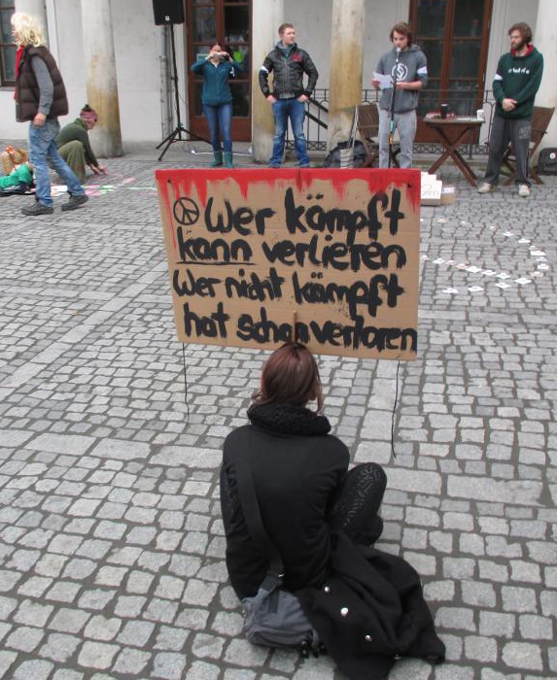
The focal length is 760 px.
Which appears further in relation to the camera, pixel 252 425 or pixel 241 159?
pixel 241 159

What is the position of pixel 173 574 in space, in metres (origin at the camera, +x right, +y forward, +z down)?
(-0.42, 3.05, 0.94)

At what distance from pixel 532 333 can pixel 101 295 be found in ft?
11.2

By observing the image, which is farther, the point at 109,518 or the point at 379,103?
the point at 379,103

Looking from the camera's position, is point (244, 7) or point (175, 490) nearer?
point (175, 490)

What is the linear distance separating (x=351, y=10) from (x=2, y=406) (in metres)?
8.22

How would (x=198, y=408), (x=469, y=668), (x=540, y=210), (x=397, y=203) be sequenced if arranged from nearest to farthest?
1. (x=469, y=668)
2. (x=397, y=203)
3. (x=198, y=408)
4. (x=540, y=210)

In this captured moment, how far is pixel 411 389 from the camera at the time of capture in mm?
4593

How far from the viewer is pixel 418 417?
4248 millimetres

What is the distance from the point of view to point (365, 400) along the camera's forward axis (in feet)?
14.6

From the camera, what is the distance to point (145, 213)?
9.21 metres

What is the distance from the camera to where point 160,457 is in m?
3.89

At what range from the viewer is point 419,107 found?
12909mm

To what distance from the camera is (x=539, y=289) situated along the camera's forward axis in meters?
6.22

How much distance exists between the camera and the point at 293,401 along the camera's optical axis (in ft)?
8.81

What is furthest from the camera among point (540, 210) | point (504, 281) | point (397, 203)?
point (540, 210)

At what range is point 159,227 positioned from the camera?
8502 mm

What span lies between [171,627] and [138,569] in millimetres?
367

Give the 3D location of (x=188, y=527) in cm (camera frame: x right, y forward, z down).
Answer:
(-40, 334, 83)

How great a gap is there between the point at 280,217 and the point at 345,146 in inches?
295

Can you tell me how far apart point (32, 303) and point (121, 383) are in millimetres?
1835

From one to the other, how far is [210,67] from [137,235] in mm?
3817

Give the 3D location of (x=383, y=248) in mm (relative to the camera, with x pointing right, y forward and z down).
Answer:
(469, 3414, -410)
